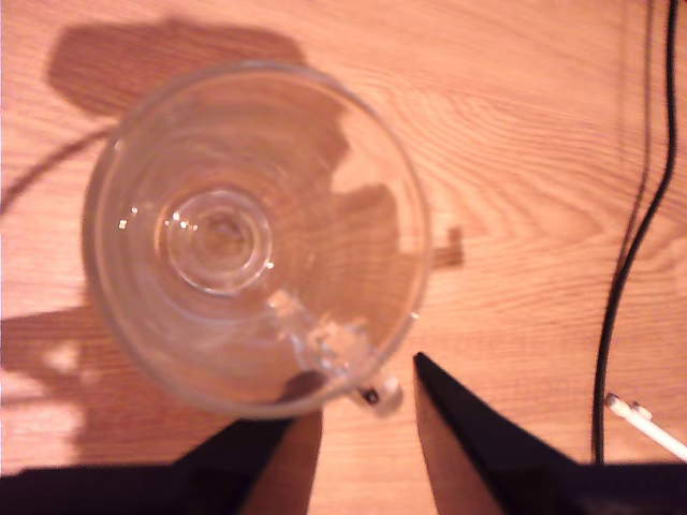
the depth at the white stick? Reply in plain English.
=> That's 27.3 cm.
